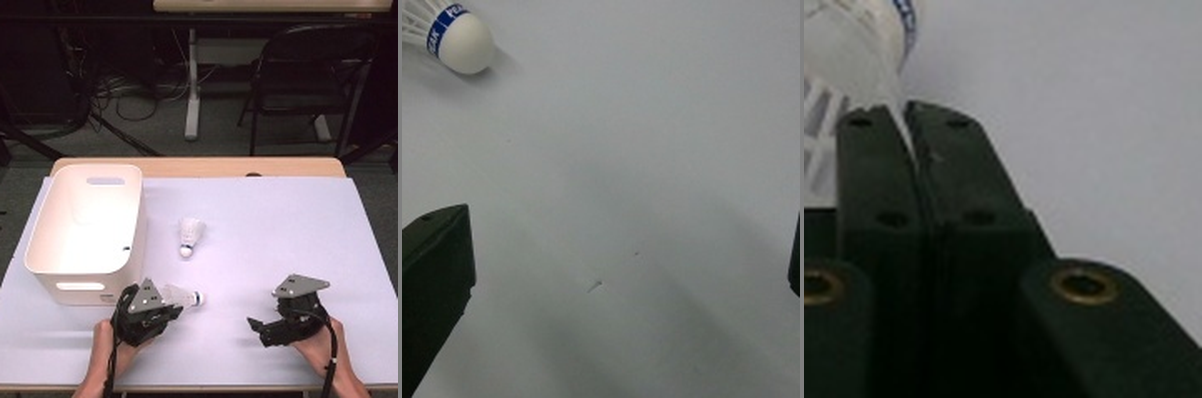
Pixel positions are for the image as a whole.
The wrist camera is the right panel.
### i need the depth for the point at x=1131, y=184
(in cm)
15.6 centimetres

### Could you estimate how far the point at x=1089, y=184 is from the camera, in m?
0.154 metres

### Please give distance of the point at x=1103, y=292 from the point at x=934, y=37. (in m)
0.099 metres

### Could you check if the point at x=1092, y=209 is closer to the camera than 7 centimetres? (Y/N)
N

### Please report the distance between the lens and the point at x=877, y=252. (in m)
0.082 metres

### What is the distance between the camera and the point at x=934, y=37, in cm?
16.5 centimetres

